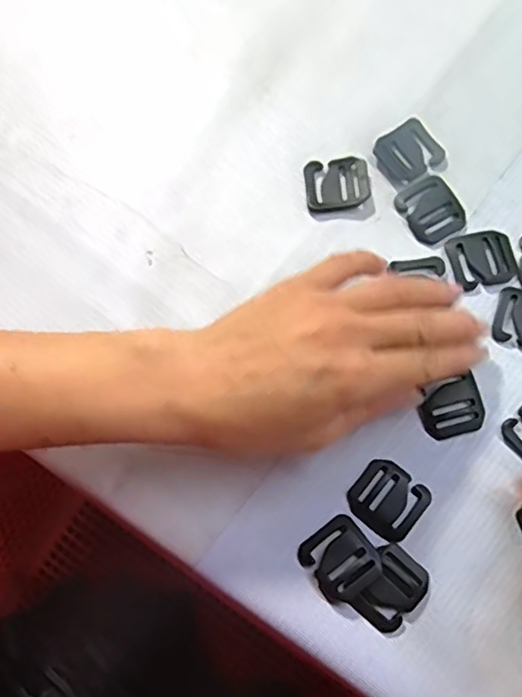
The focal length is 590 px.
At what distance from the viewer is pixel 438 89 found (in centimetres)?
36.0

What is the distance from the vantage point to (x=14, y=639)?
15.64 inches

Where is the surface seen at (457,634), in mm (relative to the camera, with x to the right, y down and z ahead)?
(93, 135, 264)

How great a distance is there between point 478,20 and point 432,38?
31 mm

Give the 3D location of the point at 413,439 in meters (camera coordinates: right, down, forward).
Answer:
(0.077, 0.047, 0.295)

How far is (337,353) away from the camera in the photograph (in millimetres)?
244

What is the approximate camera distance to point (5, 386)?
0.244 m

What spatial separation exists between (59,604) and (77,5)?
0.380 meters

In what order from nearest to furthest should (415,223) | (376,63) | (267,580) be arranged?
1. (267,580)
2. (415,223)
3. (376,63)

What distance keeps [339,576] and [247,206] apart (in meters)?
0.203

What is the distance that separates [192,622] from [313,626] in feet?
0.557

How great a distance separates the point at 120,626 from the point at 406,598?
229 mm

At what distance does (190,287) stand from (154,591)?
224mm

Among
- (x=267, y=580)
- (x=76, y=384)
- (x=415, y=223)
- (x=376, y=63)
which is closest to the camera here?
(x=76, y=384)

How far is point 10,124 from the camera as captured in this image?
35.8 centimetres

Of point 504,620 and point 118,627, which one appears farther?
point 118,627

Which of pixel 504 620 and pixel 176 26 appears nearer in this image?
pixel 504 620

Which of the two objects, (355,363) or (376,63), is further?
(376,63)

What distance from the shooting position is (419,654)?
0.856ft

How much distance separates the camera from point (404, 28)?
1.237ft

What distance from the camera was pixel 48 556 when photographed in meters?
0.422

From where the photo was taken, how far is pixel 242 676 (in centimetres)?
39.4

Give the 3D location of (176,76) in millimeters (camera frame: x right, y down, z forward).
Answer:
(-47, -153, 362)
